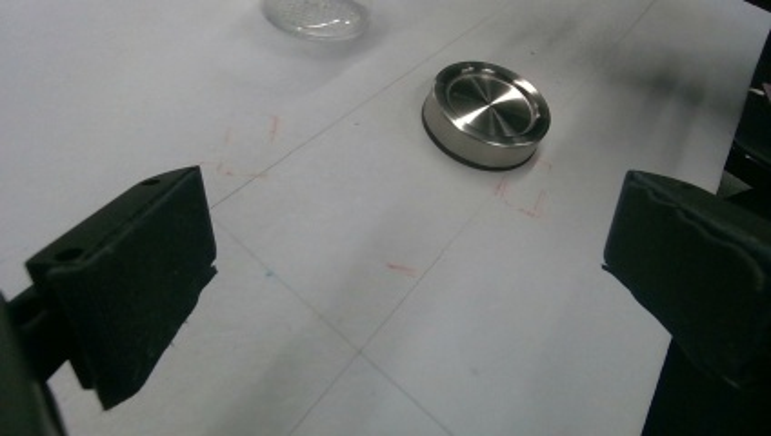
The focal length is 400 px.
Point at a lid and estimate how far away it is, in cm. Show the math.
Location: (488, 113)
Edge pixels: (432, 89), (539, 143)
Size in pixels = sqrt((539 - 432)^2 + (143 - 89)^2) = 120 px
Actual size ≈ 6.6 cm
Depth = focal length * actual size / size in pixels = 400 * 6.6 / 120 = 22.0 cm
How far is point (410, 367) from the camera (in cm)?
15.4
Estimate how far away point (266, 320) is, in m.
0.153
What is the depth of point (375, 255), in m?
0.178
